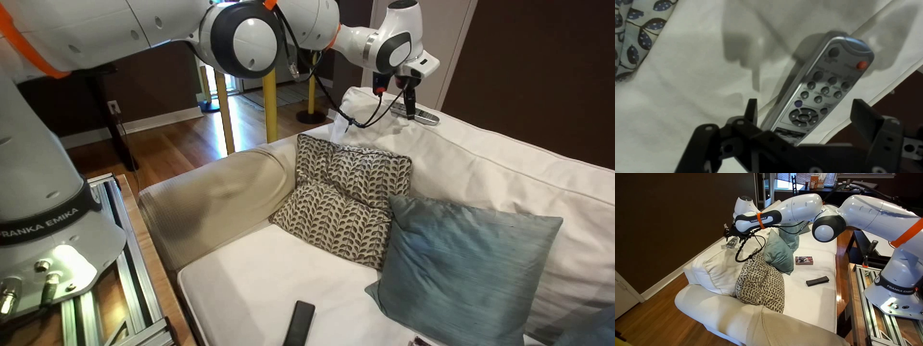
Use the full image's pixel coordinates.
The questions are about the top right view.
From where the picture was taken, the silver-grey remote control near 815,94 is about 153 mm away.
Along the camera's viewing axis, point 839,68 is 142 mm out.
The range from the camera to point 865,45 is 134 mm.
